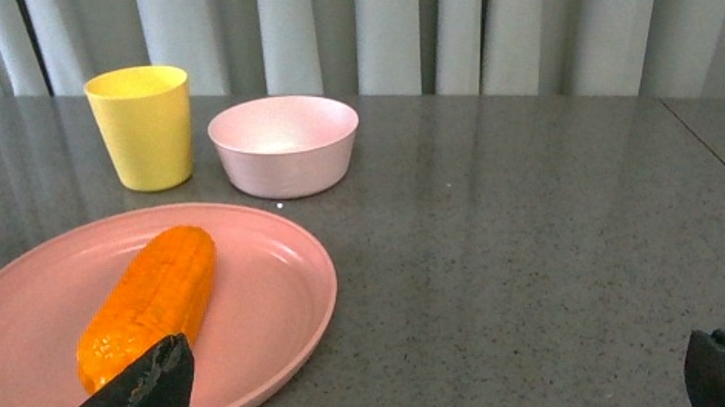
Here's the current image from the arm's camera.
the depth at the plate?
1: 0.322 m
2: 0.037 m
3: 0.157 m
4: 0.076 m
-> 1: 0.322 m
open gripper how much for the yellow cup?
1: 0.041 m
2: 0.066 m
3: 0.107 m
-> 2: 0.066 m
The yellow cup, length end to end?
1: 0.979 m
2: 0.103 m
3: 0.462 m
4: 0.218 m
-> 2: 0.103 m
